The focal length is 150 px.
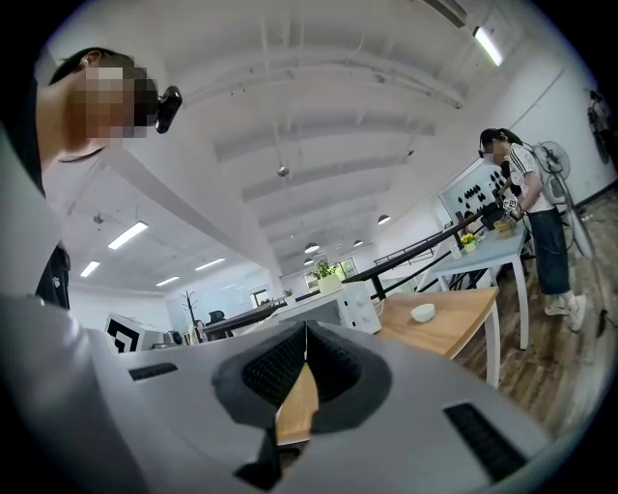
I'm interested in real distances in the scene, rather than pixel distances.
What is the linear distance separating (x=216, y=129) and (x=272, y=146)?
101.4 centimetres

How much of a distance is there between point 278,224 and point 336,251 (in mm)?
3196

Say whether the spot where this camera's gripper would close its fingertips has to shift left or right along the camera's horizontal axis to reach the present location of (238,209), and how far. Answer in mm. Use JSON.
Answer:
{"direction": "left", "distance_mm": 1490}

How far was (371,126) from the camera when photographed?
2461 millimetres

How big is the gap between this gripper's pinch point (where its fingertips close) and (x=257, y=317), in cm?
112.5

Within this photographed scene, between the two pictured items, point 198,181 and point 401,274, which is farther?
point 401,274

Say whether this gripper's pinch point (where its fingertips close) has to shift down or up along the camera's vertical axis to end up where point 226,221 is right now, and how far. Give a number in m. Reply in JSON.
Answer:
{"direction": "up", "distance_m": 0.505}

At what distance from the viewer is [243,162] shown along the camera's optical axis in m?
2.381

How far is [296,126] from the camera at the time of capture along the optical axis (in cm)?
212.1

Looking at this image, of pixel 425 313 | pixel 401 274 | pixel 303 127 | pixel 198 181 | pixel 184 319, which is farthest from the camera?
pixel 401 274

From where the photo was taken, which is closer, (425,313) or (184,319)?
(425,313)

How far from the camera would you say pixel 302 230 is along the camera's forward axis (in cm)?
546.4

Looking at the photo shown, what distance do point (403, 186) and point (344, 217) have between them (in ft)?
8.389

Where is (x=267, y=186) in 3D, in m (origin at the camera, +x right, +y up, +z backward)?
(-0.966, 1.509, -3.252)

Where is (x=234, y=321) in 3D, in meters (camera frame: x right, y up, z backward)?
(-0.601, -0.584, -1.038)

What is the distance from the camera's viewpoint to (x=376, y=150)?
318.9cm

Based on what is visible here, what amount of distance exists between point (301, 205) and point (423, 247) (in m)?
3.688

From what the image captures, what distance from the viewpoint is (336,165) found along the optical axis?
3.388 m

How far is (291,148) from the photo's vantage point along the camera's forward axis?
2.477m

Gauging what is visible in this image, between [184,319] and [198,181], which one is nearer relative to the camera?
[198,181]

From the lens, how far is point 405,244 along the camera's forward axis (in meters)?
5.128

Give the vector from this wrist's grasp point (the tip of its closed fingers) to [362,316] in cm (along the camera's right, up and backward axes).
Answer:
(24.4, -24.1, -47.8)

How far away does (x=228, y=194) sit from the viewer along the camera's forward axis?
245.3 centimetres

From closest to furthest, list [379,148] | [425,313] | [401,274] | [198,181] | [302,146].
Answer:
[425,313], [198,181], [302,146], [379,148], [401,274]

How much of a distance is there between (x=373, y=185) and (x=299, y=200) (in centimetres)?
272.6

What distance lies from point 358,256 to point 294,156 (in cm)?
526.9

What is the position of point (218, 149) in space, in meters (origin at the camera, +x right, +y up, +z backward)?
(-1.517, 1.708, -1.946)
